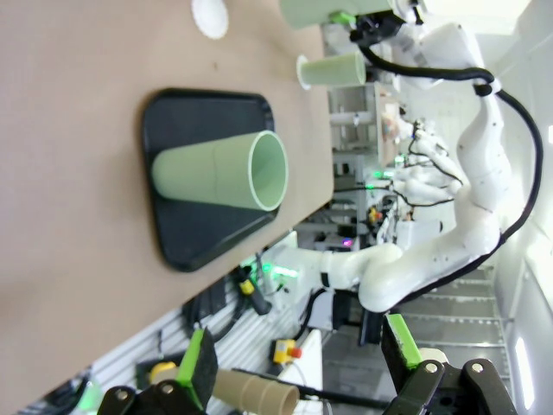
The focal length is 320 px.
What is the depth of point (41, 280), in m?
0.254
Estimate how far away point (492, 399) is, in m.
0.079
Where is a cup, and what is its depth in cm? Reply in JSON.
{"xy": [238, 170], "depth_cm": 30.8}
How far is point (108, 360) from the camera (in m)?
0.474
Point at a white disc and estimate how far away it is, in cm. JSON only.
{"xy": [210, 13], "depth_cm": 45.2}
